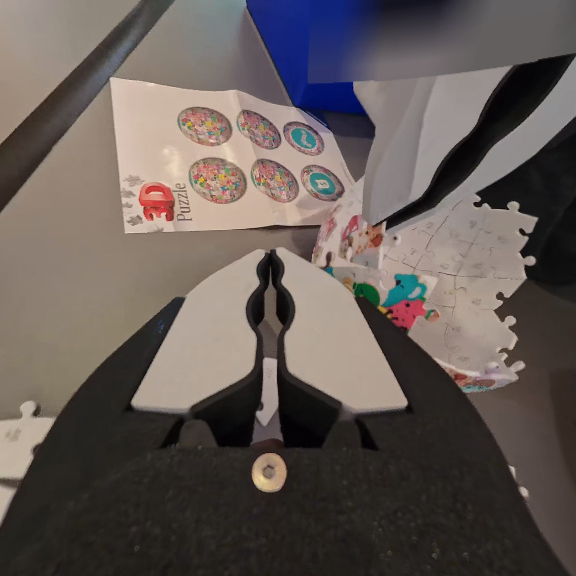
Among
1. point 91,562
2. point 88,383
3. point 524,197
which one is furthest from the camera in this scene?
point 524,197

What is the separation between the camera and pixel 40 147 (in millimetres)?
174

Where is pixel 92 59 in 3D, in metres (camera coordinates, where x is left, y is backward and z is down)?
(0.161, -0.216, -0.188)

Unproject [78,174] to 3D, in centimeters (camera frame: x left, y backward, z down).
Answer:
(13.9, -17.8, -7.6)

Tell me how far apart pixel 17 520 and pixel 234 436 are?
121mm

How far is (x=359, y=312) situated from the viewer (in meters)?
0.09

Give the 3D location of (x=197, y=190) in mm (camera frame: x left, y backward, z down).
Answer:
(69, -211, -75)

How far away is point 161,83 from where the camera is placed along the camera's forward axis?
0.24 meters

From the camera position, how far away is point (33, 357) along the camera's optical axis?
0.14 meters

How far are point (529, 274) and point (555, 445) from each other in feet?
0.58

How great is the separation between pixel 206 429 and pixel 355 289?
88 mm

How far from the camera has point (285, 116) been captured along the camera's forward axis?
28.6cm

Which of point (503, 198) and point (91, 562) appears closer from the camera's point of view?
point (91, 562)

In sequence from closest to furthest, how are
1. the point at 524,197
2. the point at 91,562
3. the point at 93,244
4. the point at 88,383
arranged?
the point at 91,562 < the point at 88,383 < the point at 93,244 < the point at 524,197

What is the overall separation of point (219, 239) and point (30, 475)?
0.17 m

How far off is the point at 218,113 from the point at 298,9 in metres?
0.12

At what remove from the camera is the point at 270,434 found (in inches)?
6.67

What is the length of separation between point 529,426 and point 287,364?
284 millimetres

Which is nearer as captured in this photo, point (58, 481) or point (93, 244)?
point (58, 481)

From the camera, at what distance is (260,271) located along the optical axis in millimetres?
111

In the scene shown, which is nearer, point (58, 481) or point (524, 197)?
point (58, 481)

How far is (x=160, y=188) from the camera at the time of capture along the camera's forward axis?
198 mm

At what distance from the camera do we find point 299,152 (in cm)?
27.3
